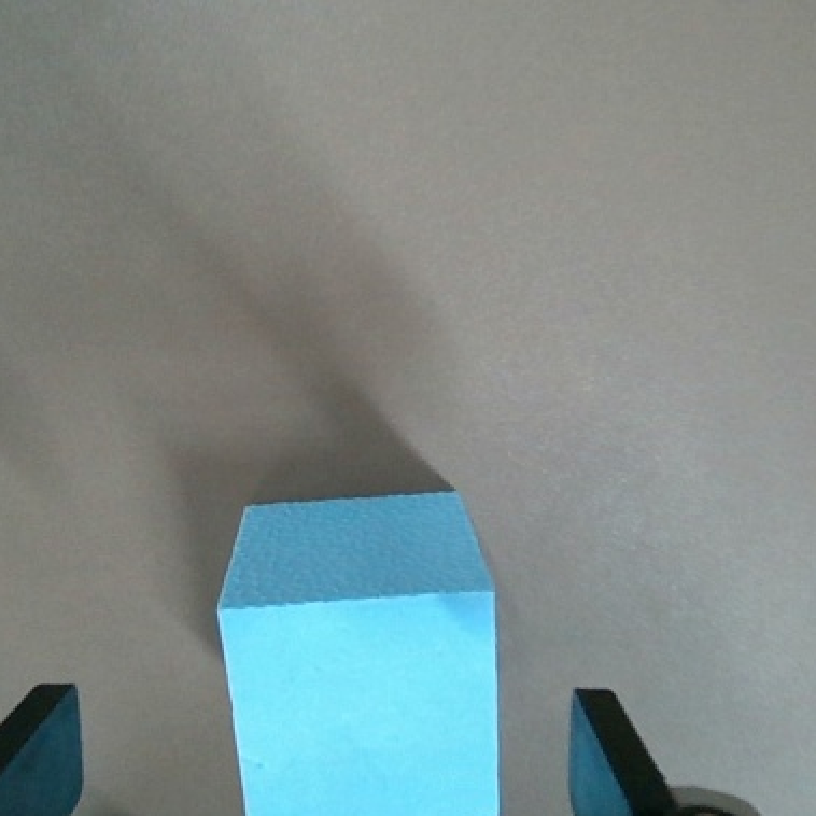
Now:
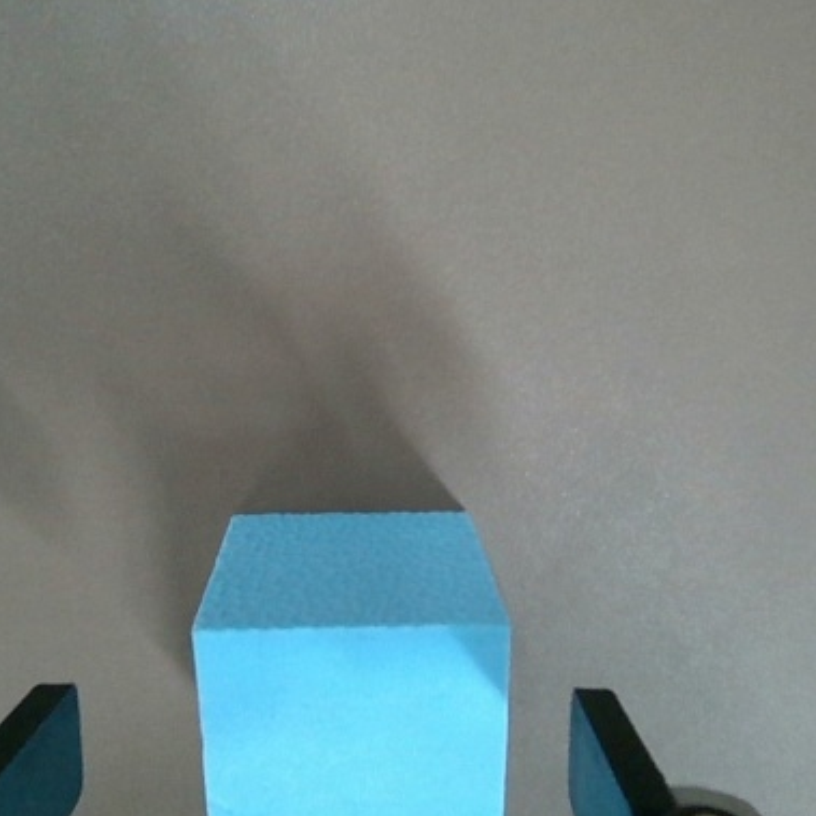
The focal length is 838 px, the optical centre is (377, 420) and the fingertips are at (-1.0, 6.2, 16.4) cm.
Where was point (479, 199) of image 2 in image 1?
[451, 209]
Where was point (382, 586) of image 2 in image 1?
[381, 562]
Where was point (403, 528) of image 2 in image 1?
[399, 509]
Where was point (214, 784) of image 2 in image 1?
[244, 742]
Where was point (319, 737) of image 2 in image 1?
[333, 696]
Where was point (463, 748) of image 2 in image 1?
[460, 700]
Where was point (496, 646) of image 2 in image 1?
[483, 610]
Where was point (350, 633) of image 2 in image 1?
[355, 605]
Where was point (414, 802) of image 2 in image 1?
[419, 748]
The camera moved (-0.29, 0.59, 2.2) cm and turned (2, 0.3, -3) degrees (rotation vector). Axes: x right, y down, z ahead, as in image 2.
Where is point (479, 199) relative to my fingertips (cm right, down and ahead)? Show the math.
Same point in image 1: (451, 209)
Lens distortion: small
Corrected for the turn = (451, 209) rotated by (-2, -0.3, 3) degrees = (456, 244)
Shift in y = 244 - 199 = 45 px
Pixels from centre = 244 - 420 = -176 px
Depth = (focal length * move down - pixels from centre * move ahead) / shift = (838 * 0.59 - (-176) * 2.2) / 45 = (494.42 - (-387.2)) / 45 = 881.62 / 45 = 19.6 cm
Right of the camera = (x - centre x) * depth / focal length = (479 - 377) * 19.6 / 838 = 2.4 cm
Down from the camera = (y - centre y) * depth / focal length = (199 - 420) * 19.6 / 838 = -5.2 cm
Offset = (right, down, depth) - fingertips = (2.4, -5.2, 19.6) - (-1.0, 6.2, 16.4) = (3.4, -11.4, 3.2) cm
If I closed now, would that point be between the fingertips? no
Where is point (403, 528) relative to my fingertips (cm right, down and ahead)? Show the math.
Same point in image 1: (399, 509)
Lens distortion: small
Corrected for the turn = (399, 509) rotated by (-2, -0.3, 3) degrees = (389, 540)
Shift in x = 389 - 403 = -14 px
Pixels from centre = 389 - 377 = 12 px
Depth = (focal length * move right - pixels from centre * move ahead) / shift = (838 * (-0.29) - 12 * 2.2) / (-14) = (-243.02 - 26.4) / (-14) = -269.42 / (-14) = 19.2 cm
Right of the camera = (x - centre x) * depth / focal length = (403 - 377) * 19.2 / 838 = 0.6 cm
Down from the camera = (y - centre y) * depth / focal length = (528 - 420) * 19.2 / 838 = 2.5 cm
Offset = (right, down, depth) - fingertips = (0.6, 2.5, 19.2) - (-1.0, 6.2, 16.4) = (1.6, -3.7, 2.8) cm
If I closed now, would that point be between the fingertips? no
